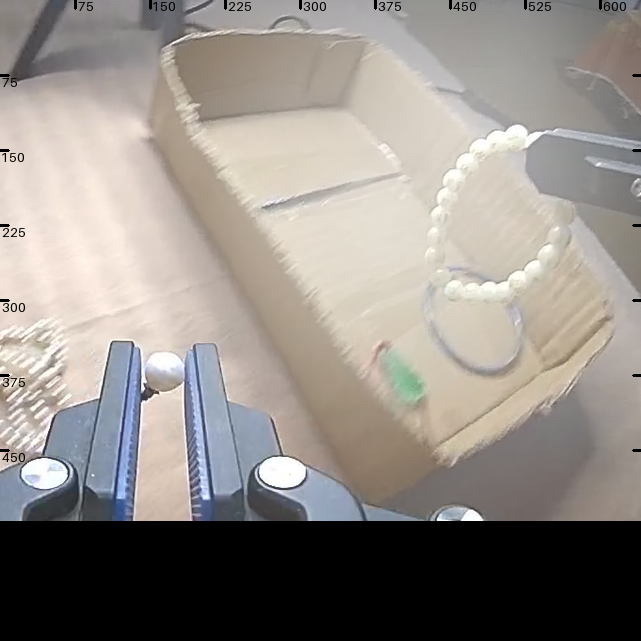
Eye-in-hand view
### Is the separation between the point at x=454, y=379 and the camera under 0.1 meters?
no

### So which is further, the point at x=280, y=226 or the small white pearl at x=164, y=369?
the point at x=280, y=226

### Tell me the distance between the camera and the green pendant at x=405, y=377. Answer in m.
approx. 0.287 meters

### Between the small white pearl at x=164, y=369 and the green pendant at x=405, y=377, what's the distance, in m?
approx. 0.189 meters

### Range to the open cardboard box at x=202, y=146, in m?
approx. 0.260 meters

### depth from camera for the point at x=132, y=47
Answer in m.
approx. 0.397 meters

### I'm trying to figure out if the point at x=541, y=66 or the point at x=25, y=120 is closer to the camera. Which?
the point at x=25, y=120

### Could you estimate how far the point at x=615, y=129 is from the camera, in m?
approx. 1.530 meters

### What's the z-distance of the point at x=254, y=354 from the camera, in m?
approx. 0.275 meters

